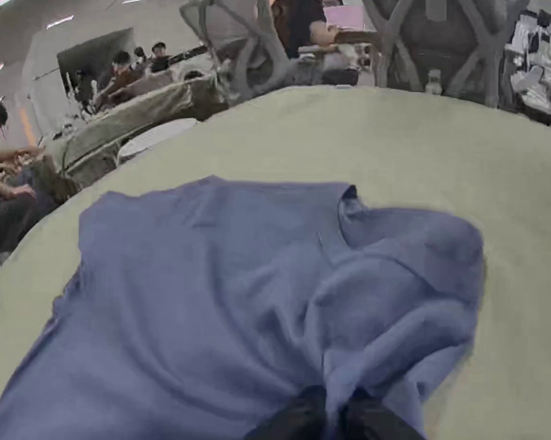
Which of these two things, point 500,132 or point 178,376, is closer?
point 178,376

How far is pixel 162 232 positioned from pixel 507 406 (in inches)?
10.71

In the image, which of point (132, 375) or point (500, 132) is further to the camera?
point (500, 132)

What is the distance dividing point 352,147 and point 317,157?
0.06 meters

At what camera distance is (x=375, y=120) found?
0.46 meters

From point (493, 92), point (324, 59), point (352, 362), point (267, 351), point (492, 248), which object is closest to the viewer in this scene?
point (352, 362)

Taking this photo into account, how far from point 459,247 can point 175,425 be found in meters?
0.19

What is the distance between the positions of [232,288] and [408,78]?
3.000 ft

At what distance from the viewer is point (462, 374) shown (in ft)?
0.32

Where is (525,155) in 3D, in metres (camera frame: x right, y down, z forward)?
(0.405, -0.140, 0.311)

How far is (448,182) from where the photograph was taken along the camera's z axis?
0.25 metres

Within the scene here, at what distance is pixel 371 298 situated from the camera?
0.12 meters

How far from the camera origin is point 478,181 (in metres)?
0.25

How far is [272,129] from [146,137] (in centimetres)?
66.6

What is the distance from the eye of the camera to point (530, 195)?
0.711ft

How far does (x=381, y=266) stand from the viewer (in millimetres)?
134

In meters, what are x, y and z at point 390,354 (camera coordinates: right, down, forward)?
(0.051, 0.060, 0.101)

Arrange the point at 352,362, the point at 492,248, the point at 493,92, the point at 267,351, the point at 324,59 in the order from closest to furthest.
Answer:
the point at 352,362 → the point at 267,351 → the point at 492,248 → the point at 493,92 → the point at 324,59

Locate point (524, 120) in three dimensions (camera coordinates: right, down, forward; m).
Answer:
(0.684, -0.348, 0.522)

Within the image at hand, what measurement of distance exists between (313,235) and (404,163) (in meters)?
0.20

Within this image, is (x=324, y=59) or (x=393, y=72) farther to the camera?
(x=324, y=59)

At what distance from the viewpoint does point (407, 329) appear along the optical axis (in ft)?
0.35

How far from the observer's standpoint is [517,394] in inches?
3.02
